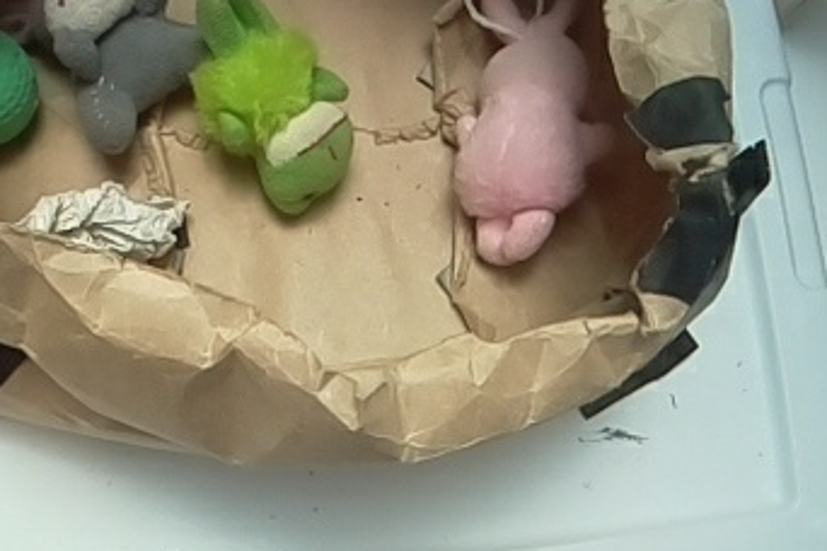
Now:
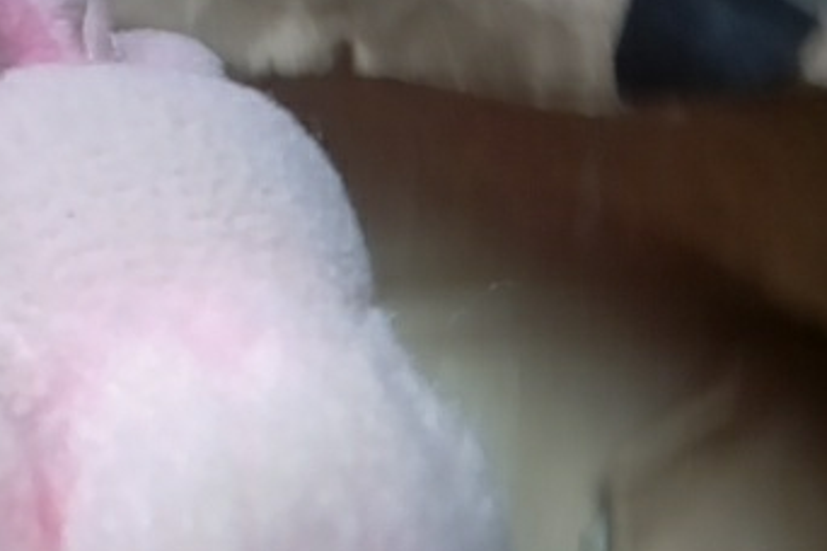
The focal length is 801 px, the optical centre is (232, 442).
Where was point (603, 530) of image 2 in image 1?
[428, 65]
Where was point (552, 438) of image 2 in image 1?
[400, 19]
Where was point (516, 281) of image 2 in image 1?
out of view
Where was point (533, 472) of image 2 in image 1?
[390, 37]
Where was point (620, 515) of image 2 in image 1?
[437, 56]
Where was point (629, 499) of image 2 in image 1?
[442, 47]
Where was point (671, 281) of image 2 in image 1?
out of view
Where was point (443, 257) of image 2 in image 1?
out of view
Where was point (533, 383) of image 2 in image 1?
out of view
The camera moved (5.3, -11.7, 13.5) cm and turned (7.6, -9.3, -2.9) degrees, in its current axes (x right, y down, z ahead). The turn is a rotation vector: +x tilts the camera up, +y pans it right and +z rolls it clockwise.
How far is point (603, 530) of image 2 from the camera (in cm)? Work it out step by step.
Same point in image 1: (428, 65)
Lens distortion: small
With the camera's turn undone = (428, 65) rotated by (-7.6, 9.3, 2.9) degrees = (575, 185)
Disparity in y = 185 - 530 = -345 px
Pixels from centre = 185 - 442 = -257 px
Depth = (focal length × move down - pixels from centre × move ahead) / disparity = (801 × (-11.7) - (-257) × 13.5) / (-345) = (-9371.7 - (-3469.5)) / (-345) = -5902.2 / (-345) = 17.1 cm
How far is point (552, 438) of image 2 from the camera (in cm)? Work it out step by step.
Same point in image 1: (400, 19)
Lens distortion: too large to triangulate
Depth ≈ 16.8 cm
